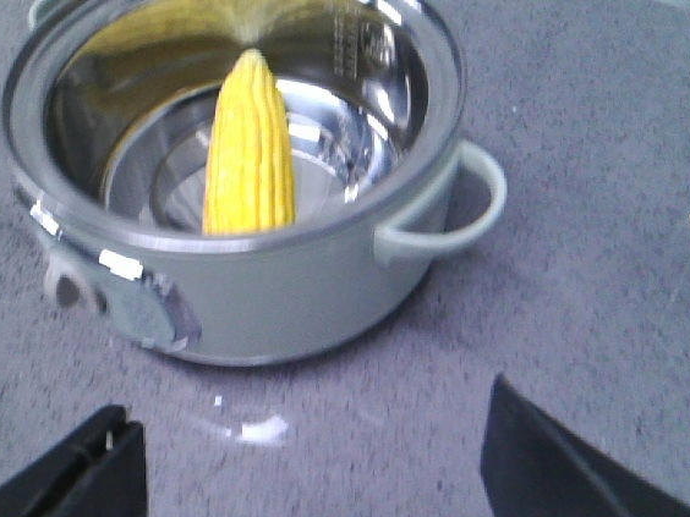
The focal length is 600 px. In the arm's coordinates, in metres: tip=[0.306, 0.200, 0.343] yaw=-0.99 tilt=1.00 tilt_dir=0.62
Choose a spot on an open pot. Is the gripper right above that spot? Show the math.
Open pot: at (290, 293)
Spot straight below the gripper: below the picture
Offset right in the picture ≈ -0.015 m
Offset up in the picture ≈ 0.117 m
Picture right, in the arm's axes = (cos(yaw), sin(yaw)) = (cos(-0.99), sin(-0.99)) = (0.549, -0.836)
Picture up, in the arm's axes = (-sin(yaw), cos(yaw)) = (0.836, 0.549)
Move = offset right × picture right + offset up × picture up = -0.015 × (0.549, -0.836) + 0.117 × (0.836, 0.549) = (0.090, 0.077) m
Goal = tip + move = (0.306, 0.200) + (0.090, 0.077) = (0.396, 0.277) m
Distance to move = √(0.090² + 0.077²) = 0.118 m
Lined up (within 0.02 m)? 0.118 ≥ 0.02, so no
